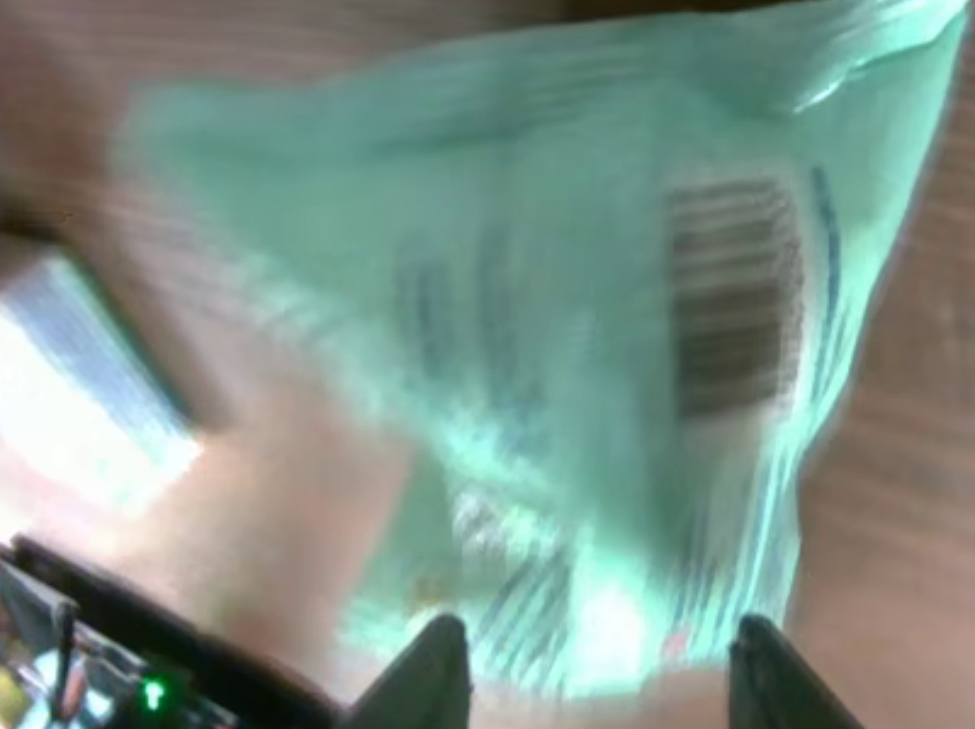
<question>Tell me how to nudge the arm so it's aiming right at the green-white packet. [centimetres]</question>
<answer>Left by 0.3 centimetres, up by 4.8 centimetres.</answer>
<question>How far must the jaws travel forward to reach the level of the green-white packet (centimetres)?</question>
<answer>~2.0 centimetres.</answer>
